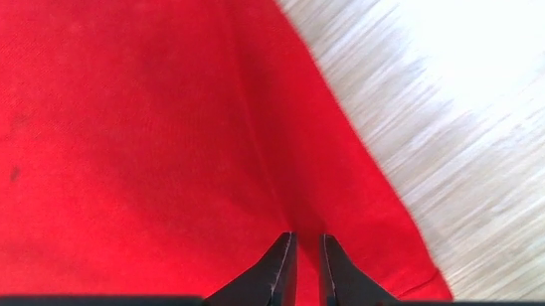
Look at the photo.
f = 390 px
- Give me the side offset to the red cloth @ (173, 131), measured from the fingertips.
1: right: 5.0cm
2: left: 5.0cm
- 2
